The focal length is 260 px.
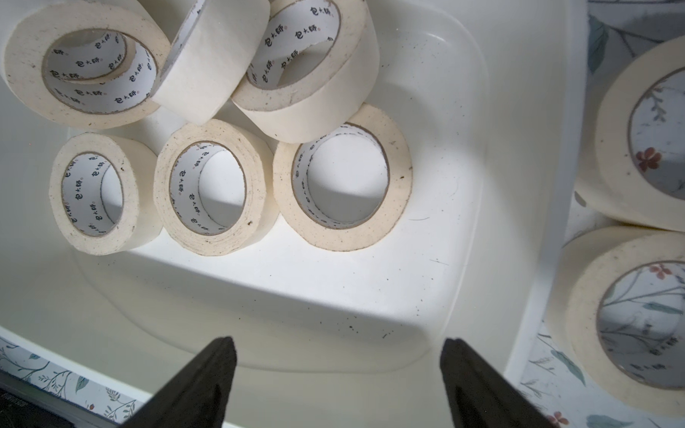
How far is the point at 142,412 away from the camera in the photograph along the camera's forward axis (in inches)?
2.47

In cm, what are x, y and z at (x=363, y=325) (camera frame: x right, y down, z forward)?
(2.0, 10.0, 24.9)

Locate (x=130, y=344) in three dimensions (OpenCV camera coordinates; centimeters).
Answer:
(-18.9, 10.9, 23.1)

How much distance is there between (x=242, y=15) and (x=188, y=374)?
198 mm

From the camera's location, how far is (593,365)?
0.18 meters

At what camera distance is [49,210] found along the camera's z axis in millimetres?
289

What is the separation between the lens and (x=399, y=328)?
0.24 m

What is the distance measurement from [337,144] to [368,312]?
152 millimetres

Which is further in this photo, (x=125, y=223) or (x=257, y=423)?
(x=125, y=223)

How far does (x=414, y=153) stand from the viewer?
0.23 metres

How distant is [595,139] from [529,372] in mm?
182

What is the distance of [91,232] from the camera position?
0.896 feet

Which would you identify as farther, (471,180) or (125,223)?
(125,223)

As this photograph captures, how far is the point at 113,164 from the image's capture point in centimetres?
25.2

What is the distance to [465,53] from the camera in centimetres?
21.2

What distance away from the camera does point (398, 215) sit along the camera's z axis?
19.9 cm

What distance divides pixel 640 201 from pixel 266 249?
0.966 ft

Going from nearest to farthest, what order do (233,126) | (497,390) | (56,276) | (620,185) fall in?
(497,390) → (620,185) → (233,126) → (56,276)

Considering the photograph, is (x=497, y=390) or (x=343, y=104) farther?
(x=343, y=104)

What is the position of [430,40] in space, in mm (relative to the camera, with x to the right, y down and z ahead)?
(76, -140, 218)

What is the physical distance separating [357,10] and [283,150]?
109 mm

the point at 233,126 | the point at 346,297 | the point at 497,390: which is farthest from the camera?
the point at 346,297

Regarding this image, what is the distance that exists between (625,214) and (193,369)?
269mm
